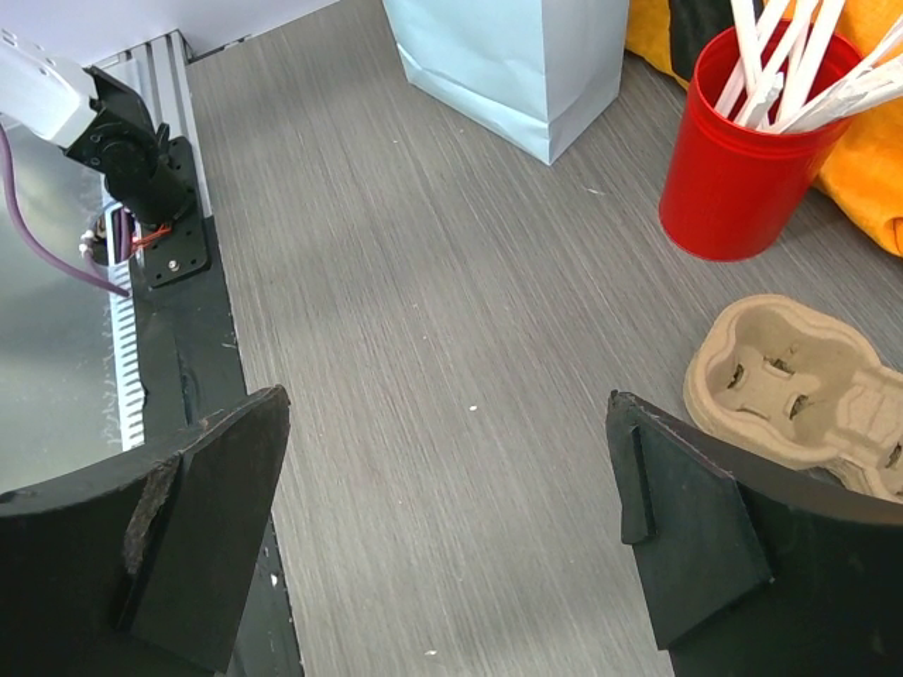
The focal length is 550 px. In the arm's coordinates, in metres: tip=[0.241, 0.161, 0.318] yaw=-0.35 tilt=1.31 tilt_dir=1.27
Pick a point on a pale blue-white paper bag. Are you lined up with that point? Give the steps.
Pale blue-white paper bag: pixel (528, 66)
Spot straight below the gripper: (510, 527)
Offset right in the image ≈ 0.034 m
Offset up in the image ≈ 0.350 m
Image right, in the arm's axes = (cos(yaw), sin(yaw)) = (cos(-0.35), sin(-0.35)) = (0.939, -0.343)
Image up, in the arm's axes = (-sin(yaw), cos(yaw)) = (0.343, 0.939)
Move = offset right × image right + offset up × image up = 0.034 × (0.939, -0.343) + 0.350 × (0.343, 0.939) = (0.152, 0.317) m
Goal = tip + move = (0.241, 0.161) + (0.152, 0.317) = (0.393, 0.478) m
Length of the move = √(0.152² + 0.317²) = 0.352 m
Lined up (within 0.02 m)? 0.352 ≥ 0.02, so no
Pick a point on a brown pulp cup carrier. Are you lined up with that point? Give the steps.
Brown pulp cup carrier: pixel (785, 384)
Spot straight below the gripper: (510, 527)
Offset right in the image ≈ 0.206 m
Offset up in the image ≈ 0.093 m
Image right, in the arm's axes = (cos(yaw), sin(yaw)) = (cos(-0.35), sin(-0.35)) = (0.939, -0.343)
Image up, in the arm's axes = (-sin(yaw), cos(yaw)) = (0.343, 0.939)
Move = offset right × image right + offset up × image up = 0.206 × (0.939, -0.343) + 0.093 × (0.343, 0.939) = (0.225, 0.017) m
Goal = tip + move = (0.241, 0.161) + (0.225, 0.017) = (0.466, 0.178) m
Length of the move = √(0.225² + 0.017²) = 0.226 m
Lined up (within 0.02 m)? 0.226 ≥ 0.02, so no
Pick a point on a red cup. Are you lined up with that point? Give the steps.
Red cup: pixel (738, 182)
Spot straight below the gripper: (510, 527)
Offset right in the image ≈ 0.176 m
Offset up in the image ≈ 0.220 m
Image right, in the arm's axes = (cos(yaw), sin(yaw)) = (cos(-0.35), sin(-0.35)) = (0.939, -0.343)
Image up, in the arm's axes = (-sin(yaw), cos(yaw)) = (0.343, 0.939)
Move = offset right × image right + offset up × image up = 0.176 × (0.939, -0.343) + 0.220 × (0.343, 0.939) = (0.241, 0.146) m
Goal = tip + move = (0.241, 0.161) + (0.241, 0.146) = (0.482, 0.307) m
Length of the move = √(0.241² + 0.146²) = 0.282 m
Lined up (within 0.02 m)? 0.282 ≥ 0.02, so no
